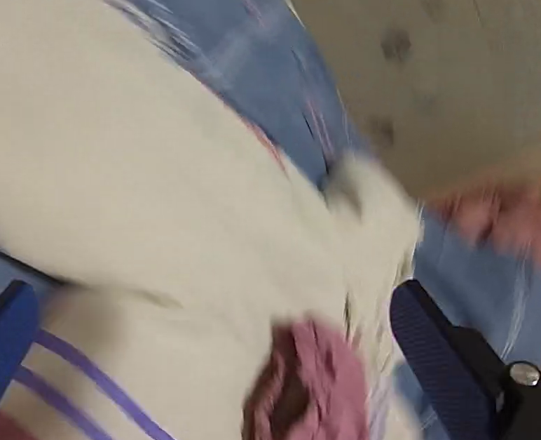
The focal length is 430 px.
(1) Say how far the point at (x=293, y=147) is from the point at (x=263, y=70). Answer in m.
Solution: 0.094 m.
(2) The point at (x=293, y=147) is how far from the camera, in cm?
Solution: 48.4 cm.
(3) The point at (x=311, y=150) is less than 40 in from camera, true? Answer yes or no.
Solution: Yes.
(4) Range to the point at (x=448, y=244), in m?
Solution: 0.986 m.
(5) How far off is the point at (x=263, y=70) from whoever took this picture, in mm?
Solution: 465 mm.
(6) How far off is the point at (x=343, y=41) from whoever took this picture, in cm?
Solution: 95.0 cm.
